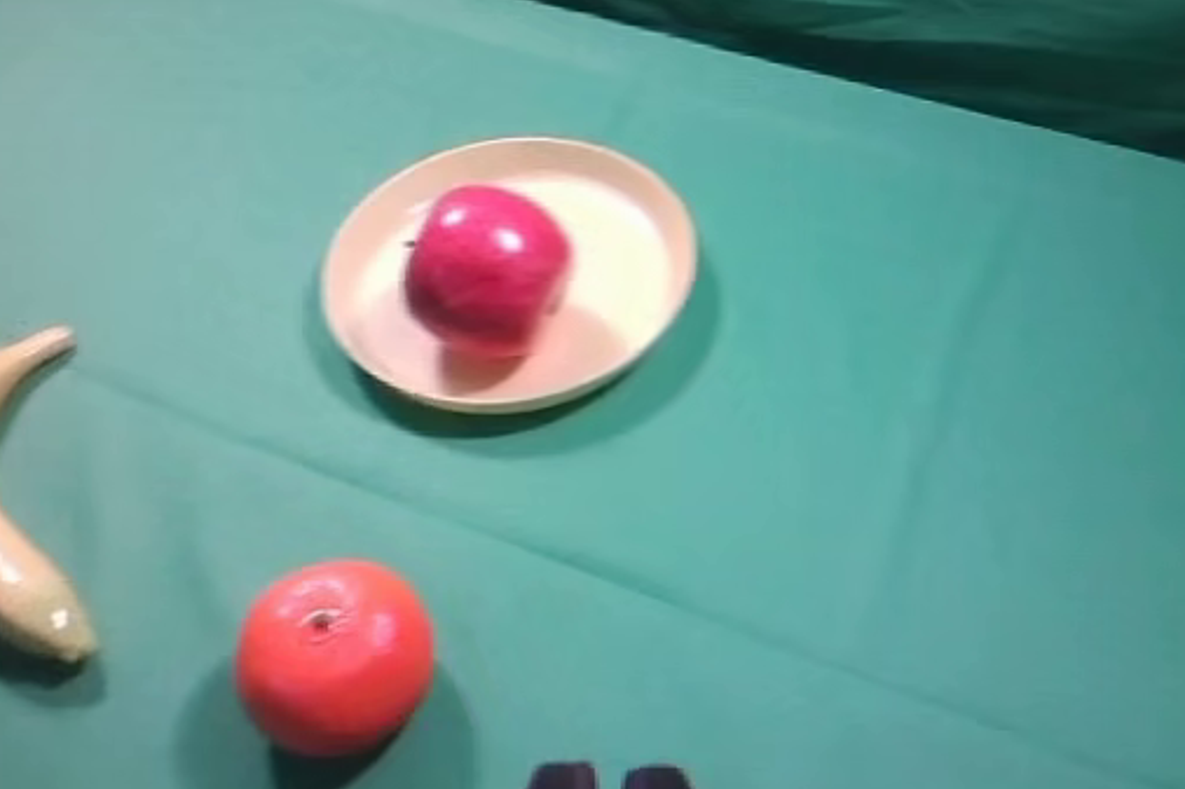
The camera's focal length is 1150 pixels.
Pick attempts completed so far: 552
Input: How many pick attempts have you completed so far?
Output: 552 pick attempts
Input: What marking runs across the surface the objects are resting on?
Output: A long fold crease runs diagonally across it.
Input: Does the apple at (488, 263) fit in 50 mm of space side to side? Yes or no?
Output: no
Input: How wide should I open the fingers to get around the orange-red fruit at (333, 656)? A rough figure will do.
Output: roughly 71 mm
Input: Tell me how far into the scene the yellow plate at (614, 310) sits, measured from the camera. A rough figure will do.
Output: roughly 577 mm
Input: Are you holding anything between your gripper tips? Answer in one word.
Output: No
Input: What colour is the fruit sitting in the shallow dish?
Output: It is a deep pinkish red.
